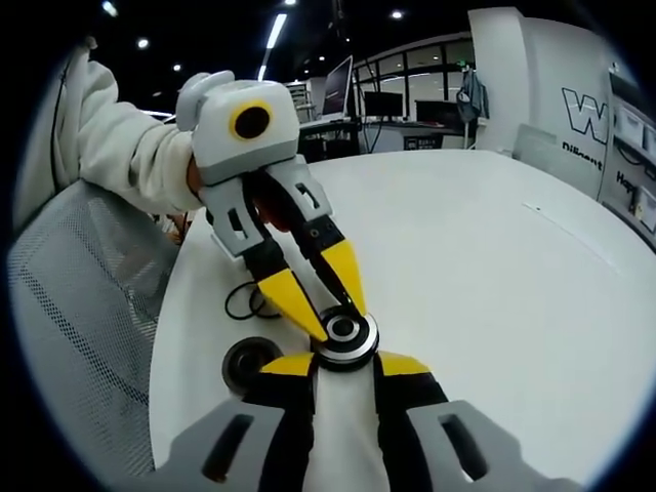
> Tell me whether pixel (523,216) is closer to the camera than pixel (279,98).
no
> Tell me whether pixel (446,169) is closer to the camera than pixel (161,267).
no
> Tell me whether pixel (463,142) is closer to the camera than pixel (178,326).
no
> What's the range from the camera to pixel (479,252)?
approximately 198 mm
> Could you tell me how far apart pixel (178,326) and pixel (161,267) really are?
approximately 122 mm
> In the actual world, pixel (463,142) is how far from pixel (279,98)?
approximately 2583 mm
